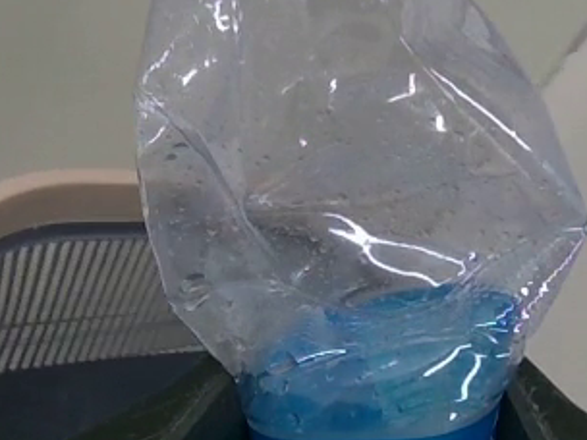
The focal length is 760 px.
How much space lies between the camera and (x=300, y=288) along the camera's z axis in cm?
14.0

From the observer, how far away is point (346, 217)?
0.145 metres

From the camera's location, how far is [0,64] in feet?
1.442

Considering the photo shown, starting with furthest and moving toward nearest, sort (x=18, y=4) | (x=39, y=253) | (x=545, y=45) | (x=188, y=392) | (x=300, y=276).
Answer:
(x=545, y=45) > (x=18, y=4) > (x=39, y=253) > (x=300, y=276) > (x=188, y=392)

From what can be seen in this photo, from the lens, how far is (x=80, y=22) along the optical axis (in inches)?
17.29

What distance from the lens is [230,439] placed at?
0.384 feet

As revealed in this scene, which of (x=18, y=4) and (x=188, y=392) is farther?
(x=18, y=4)

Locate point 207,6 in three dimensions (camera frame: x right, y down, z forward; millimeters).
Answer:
(-16, -41, 155)

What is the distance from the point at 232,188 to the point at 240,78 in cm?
2.2

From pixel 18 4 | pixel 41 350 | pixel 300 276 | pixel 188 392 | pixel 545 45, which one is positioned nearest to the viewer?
pixel 188 392

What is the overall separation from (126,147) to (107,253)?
198 mm

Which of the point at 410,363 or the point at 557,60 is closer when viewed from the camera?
the point at 410,363

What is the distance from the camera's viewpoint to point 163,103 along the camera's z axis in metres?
0.156

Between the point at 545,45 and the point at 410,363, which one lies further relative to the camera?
the point at 545,45

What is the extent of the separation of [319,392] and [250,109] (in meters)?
0.063

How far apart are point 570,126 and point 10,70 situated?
0.461 meters

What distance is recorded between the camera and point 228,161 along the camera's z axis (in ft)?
0.497

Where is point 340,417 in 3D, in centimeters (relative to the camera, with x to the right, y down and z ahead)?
(0.7, 2.9, 11.0)

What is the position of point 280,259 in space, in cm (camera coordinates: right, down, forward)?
(-0.2, 0.8, 14.4)

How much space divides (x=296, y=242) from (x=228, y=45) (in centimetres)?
4.2

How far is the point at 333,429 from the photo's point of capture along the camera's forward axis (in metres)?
0.110

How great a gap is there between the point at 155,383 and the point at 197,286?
292mm

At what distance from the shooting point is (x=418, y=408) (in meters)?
0.109
